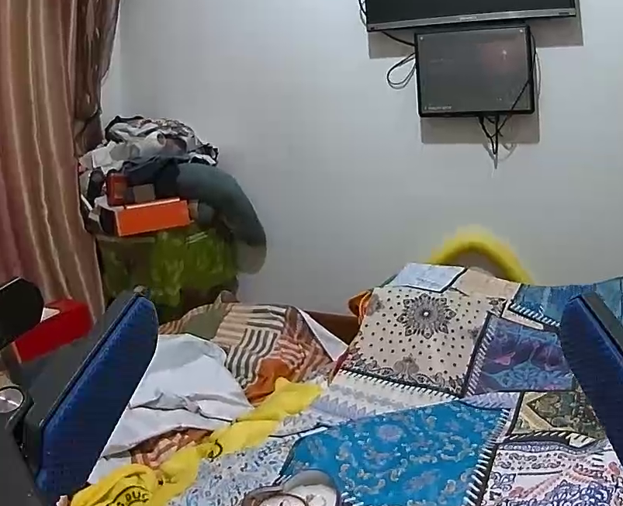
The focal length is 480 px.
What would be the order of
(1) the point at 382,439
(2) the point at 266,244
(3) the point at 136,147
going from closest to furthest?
(1) the point at 382,439, (3) the point at 136,147, (2) the point at 266,244

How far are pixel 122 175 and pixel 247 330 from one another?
879 millimetres

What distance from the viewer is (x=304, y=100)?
5.892 ft

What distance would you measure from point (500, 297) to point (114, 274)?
152.6cm

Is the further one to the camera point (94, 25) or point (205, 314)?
point (94, 25)

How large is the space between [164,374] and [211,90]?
136.3cm

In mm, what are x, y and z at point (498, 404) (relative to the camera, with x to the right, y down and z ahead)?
(262, 229, 636)

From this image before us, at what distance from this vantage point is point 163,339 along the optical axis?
1.18 m

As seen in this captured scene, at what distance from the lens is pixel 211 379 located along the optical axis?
1.07m

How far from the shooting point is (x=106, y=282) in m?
1.91

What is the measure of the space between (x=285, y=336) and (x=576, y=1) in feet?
4.55

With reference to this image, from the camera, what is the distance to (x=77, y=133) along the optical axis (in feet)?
6.65

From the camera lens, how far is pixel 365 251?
185.8cm

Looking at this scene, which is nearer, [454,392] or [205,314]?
[454,392]

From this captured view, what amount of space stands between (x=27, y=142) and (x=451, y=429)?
186.6 cm

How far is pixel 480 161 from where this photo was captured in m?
1.55

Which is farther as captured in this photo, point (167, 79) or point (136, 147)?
point (167, 79)

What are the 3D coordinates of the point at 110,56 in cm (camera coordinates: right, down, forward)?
(-104.4, -94.6, 213.2)

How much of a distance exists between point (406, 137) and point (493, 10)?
0.55 m

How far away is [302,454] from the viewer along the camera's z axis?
1.776 ft

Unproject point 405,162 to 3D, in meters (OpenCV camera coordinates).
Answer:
(0.337, -0.322, 1.682)

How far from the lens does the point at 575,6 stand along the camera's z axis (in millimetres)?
1194

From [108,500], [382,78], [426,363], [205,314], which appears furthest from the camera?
[382,78]
